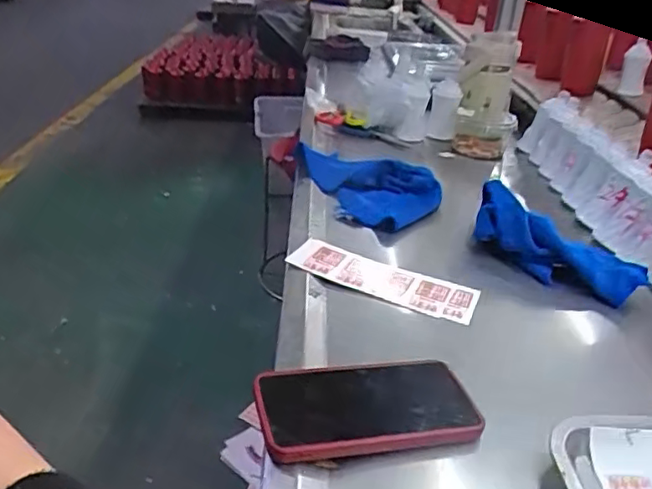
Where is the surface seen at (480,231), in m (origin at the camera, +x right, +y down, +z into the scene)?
(0.200, -0.017, 0.784)

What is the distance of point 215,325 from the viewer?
1751 mm

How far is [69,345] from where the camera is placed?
5.493 ft

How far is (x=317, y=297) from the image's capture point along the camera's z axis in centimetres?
61.3

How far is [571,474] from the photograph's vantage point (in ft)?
1.352

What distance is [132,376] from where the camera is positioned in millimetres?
1573

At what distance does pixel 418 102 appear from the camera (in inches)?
45.21

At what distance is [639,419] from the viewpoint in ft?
1.491

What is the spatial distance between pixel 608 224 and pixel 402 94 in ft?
1.536

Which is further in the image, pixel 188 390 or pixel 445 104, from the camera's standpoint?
pixel 188 390

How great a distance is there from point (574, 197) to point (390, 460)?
68.1cm

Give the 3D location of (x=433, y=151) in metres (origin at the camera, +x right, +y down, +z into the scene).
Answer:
(0.207, -0.180, 1.158)

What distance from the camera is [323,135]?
113.4cm

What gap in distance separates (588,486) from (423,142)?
2.737 ft

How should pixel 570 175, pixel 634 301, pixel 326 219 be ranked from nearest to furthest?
pixel 634 301, pixel 326 219, pixel 570 175

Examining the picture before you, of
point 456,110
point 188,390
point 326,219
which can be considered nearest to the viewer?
point 326,219

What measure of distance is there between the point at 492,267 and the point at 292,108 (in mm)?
2227

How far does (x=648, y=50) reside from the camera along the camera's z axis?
1.492 meters

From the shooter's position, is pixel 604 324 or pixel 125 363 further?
pixel 125 363

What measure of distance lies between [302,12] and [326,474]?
2388 mm

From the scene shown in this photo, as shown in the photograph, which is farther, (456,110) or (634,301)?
(456,110)

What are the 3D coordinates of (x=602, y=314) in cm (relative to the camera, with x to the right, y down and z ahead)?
(31.2, 7.9, 68.7)

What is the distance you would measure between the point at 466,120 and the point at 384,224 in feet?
1.552
